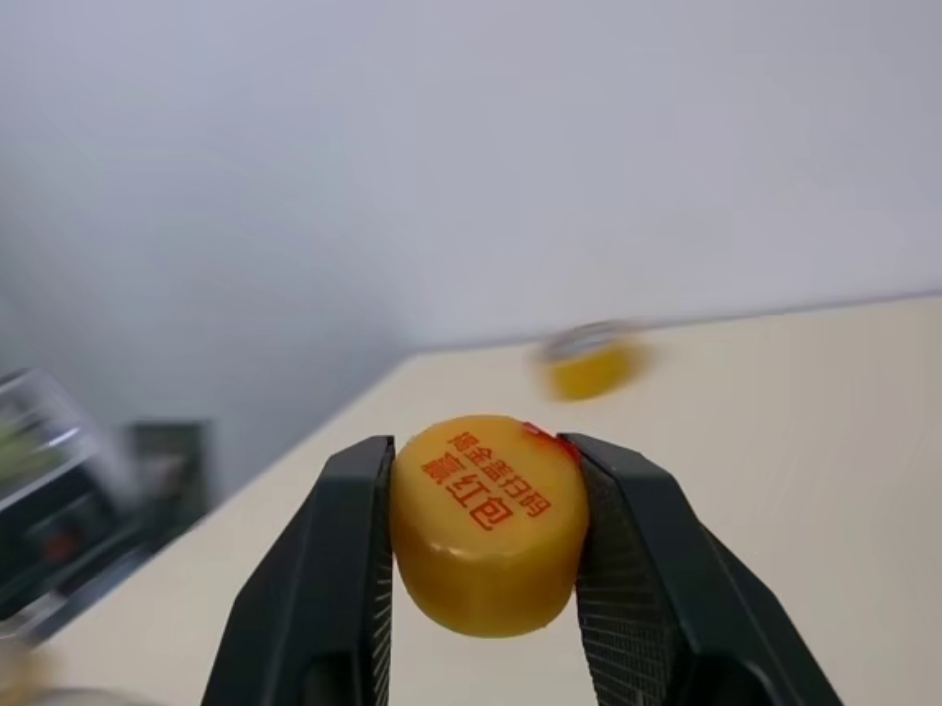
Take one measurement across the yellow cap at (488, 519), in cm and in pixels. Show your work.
True size ~ 3.1 cm
Edges: (488, 416), (488, 636)
Size in the image = 636 - 416 = 220 px
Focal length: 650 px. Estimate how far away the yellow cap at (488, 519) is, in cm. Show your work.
Depth = focal length * true size / size in the image = 650 * 3.1 / 220 = 9.2 cm
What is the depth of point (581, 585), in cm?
8.9
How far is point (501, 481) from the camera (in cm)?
8.7
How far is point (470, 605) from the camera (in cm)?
8.2
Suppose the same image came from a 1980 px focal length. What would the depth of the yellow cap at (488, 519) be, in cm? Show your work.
Depth = focal length * true size / size in the image = 1980 * 3.1 / 220 = 27.9 cm
